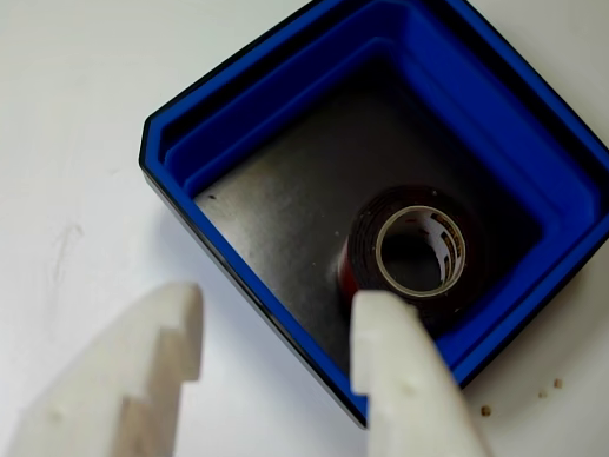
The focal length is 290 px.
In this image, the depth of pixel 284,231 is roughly 0.257 m.
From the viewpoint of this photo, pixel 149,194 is 0.263 m away.
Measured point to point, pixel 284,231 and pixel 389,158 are 0.120 m apart.
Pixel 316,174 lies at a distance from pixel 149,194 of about 0.153 m.
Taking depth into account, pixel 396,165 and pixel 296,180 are 0.094 m apart.
